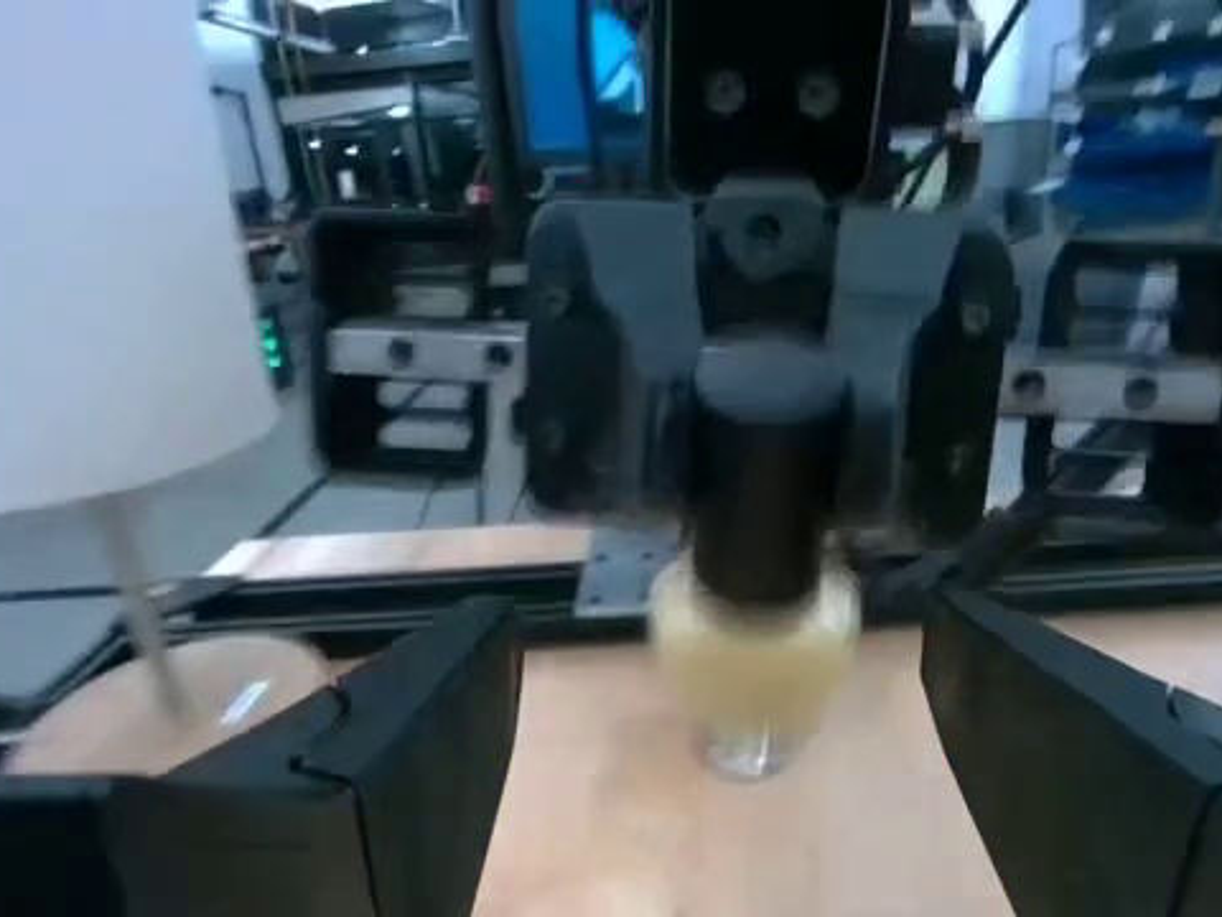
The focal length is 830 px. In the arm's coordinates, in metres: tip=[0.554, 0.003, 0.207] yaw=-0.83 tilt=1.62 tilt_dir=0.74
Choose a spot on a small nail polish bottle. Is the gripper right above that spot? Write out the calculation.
Small nail polish bottle: at (752, 612)
Where the gripper would land: (722, 641)
Error right in the image ≈ 0.003 m
Error up in the image ≈ -0.008 m, after correcting for the viewing angle (in raw pixels, the point is above the landing spot)
Image right, in the arm's axes = (cos(yaw), sin(yaw)) = (cos(-0.83), sin(-0.83)) = (0.675, -0.738)
Image up, in the arm's axes = (-sin(yaw), cos(yaw)) = (0.738, 0.675)
Move = error right × image right + error up × image up = 0.003 × (0.675, -0.738) + (-0.008) × (0.738, 0.675) = (-0.004, -0.008) m
Target = tip + move = (0.554, 0.003) + (-0.004, -0.008) = (0.550, -0.005) m
Distance to move = √((-0.004)² + (-0.008)²) = 0.009 m
Lined up (within 0.02 m)? 0.009 < 0.02, so yes
